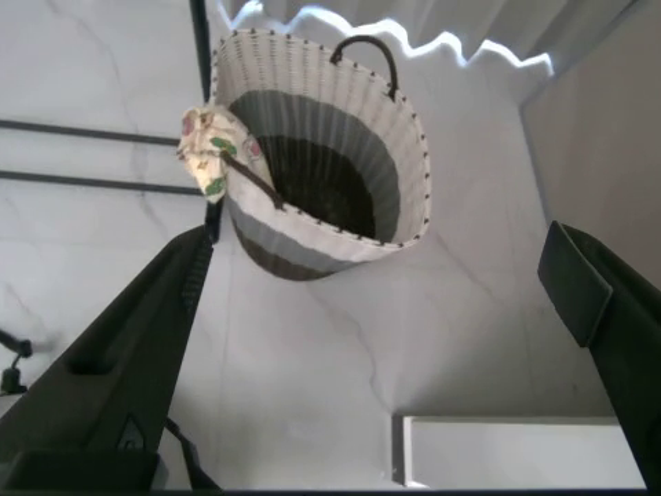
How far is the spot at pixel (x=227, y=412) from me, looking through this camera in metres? 1.0
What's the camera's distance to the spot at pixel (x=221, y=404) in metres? 1.0
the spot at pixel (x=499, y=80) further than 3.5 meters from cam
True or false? false
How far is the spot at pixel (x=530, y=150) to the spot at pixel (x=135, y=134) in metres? 1.2
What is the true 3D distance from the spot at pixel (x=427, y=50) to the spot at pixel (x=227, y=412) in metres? 1.3
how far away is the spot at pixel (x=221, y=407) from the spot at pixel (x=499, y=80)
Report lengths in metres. 1.4
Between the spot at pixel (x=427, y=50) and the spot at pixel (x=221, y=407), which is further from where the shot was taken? spot at pixel (x=427, y=50)
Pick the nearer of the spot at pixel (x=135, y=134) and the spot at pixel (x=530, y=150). spot at pixel (x=135, y=134)
